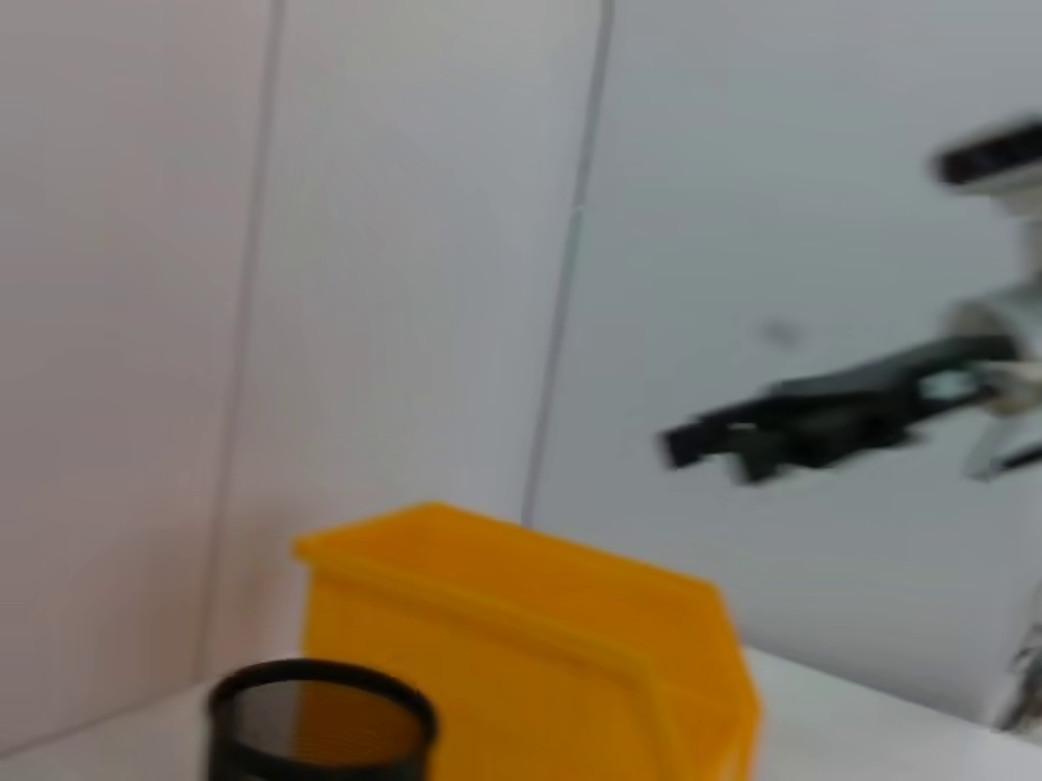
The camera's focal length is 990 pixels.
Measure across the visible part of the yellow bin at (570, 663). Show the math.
Actual size ≈ 22.7 cm
Edge pixels: (305, 642), (738, 642)
Size in pixels = 738 - 305 = 433 px
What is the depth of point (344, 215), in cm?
61.4
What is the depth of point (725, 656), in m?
0.53
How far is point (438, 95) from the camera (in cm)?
68.1
